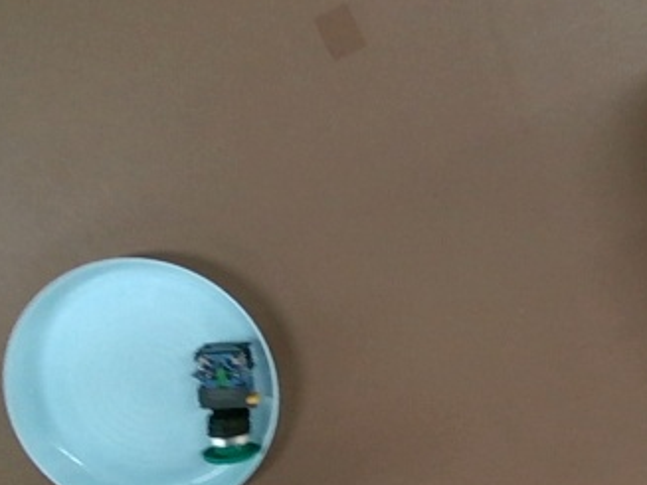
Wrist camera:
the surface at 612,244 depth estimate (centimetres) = 50.1
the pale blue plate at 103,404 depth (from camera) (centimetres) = 55.2
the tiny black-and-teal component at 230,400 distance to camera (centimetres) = 51.3
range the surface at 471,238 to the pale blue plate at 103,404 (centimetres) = 28.0
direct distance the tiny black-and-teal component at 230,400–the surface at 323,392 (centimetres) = 6.5
